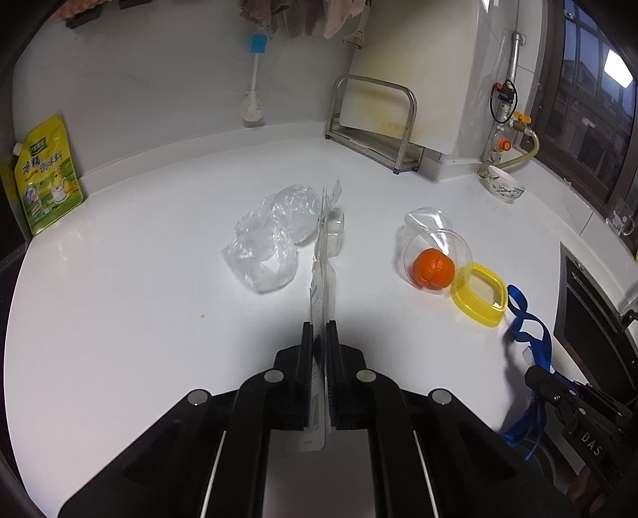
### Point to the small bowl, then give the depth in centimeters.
<505, 188>, 43.3 cm

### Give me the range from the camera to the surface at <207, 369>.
14.1 cm

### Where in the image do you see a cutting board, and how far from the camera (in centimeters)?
<378, 120>, 40.6 cm

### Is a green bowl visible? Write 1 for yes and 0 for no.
0

